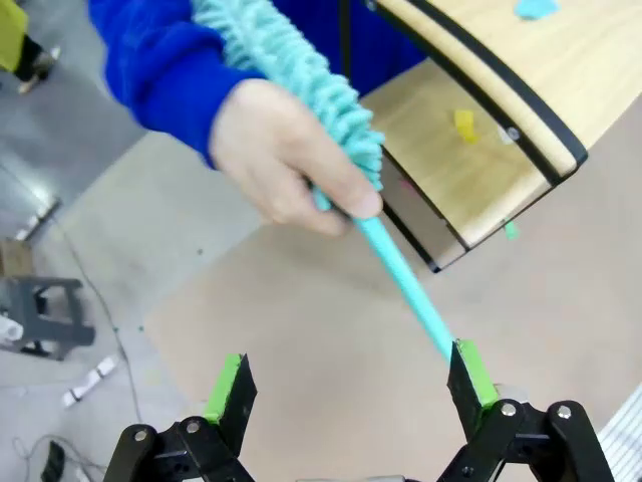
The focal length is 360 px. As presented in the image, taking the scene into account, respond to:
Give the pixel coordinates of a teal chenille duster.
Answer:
(300, 80)

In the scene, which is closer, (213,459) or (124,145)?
(213,459)

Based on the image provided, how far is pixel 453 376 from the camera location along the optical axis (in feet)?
0.417

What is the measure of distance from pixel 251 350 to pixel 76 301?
1.475 meters

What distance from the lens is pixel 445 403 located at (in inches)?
17.83

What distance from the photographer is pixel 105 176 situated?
1631 mm

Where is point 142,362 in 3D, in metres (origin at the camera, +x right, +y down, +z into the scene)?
(-0.791, 0.495, 1.392)

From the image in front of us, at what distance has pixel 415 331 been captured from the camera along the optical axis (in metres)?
0.477

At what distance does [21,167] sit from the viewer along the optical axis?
1734 mm

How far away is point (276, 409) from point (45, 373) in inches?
67.86

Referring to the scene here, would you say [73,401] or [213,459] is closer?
[213,459]

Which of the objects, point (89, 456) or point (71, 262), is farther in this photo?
point (71, 262)

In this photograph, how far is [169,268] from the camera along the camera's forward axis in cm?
148.0

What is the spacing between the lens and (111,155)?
5.436 feet

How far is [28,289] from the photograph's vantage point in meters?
1.158

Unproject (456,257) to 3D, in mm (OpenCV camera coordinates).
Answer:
(186, 14, 495)

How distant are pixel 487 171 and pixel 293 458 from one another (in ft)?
1.457

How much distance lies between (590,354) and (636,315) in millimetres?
125
